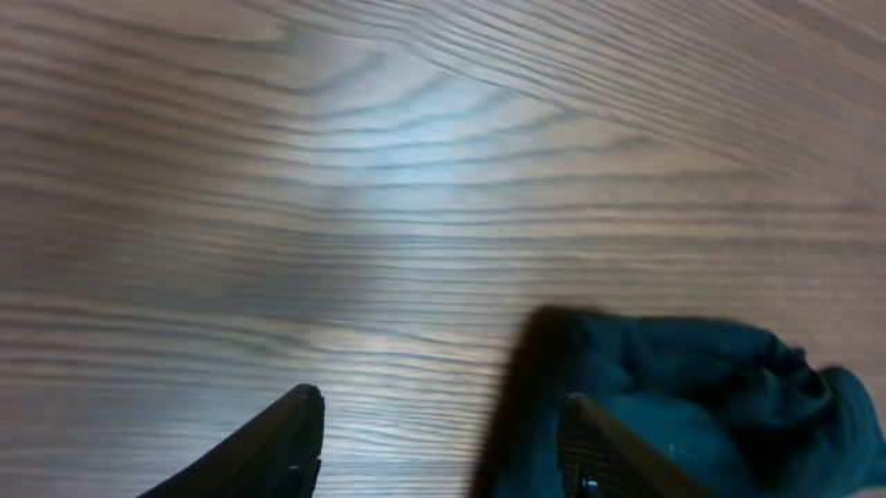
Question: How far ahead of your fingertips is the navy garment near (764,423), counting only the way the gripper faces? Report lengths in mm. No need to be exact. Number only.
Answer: 98

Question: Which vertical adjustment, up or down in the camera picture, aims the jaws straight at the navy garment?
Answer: down

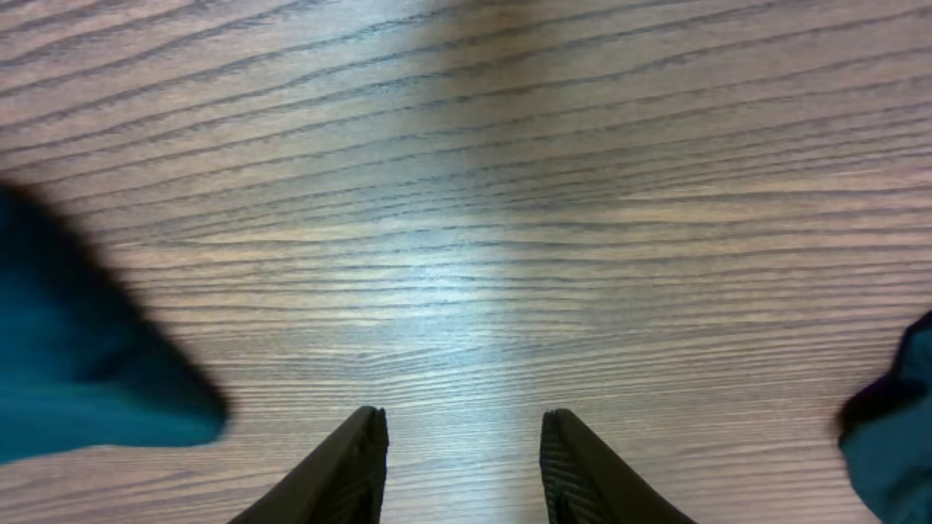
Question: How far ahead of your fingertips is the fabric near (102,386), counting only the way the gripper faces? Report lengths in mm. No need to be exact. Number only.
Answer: 107

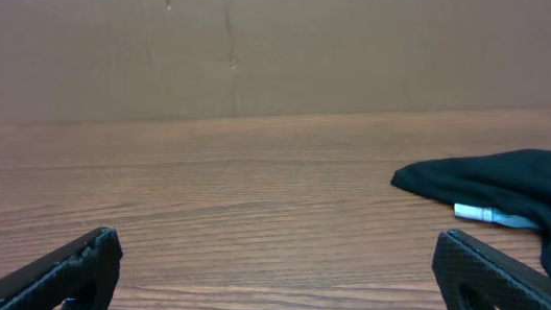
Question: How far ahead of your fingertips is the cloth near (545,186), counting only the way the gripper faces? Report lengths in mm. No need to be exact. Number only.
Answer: 213

